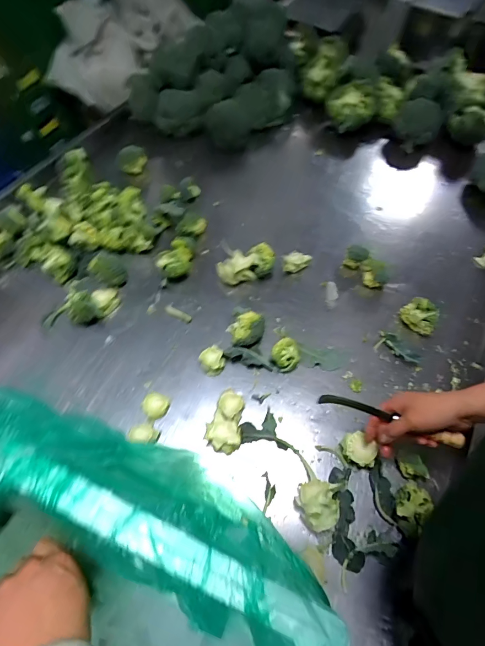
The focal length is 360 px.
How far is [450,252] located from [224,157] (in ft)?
2.079

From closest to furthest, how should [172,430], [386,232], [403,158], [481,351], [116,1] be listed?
[172,430] < [481,351] < [386,232] < [403,158] < [116,1]

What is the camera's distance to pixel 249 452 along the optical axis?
23.48 inches

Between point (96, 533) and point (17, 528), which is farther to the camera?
point (17, 528)

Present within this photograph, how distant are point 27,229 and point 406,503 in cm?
88.5

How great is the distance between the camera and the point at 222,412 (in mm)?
599

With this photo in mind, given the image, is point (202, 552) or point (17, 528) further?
point (17, 528)

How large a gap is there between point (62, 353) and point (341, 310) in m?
0.547

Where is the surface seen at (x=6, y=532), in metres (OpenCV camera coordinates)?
(-0.274, 0.244, 0.418)

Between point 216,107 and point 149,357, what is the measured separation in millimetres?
684

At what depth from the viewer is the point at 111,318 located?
2.313 feet

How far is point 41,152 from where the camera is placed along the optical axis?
1.560 metres

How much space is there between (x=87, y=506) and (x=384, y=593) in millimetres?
444

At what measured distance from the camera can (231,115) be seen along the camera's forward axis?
3.173 ft

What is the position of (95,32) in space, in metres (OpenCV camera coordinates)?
(-0.586, -1.158, 1.469)

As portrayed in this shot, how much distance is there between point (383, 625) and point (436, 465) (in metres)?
0.251

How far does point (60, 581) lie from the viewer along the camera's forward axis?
11.72 inches

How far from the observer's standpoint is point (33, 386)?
0.633m

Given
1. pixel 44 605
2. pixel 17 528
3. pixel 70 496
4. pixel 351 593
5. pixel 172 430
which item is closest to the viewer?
pixel 44 605

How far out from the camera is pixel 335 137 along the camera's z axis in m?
1.029

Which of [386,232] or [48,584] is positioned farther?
[386,232]

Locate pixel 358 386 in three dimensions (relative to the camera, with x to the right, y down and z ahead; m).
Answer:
(0.206, 0.113, 0.636)

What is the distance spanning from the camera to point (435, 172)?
100.4 centimetres
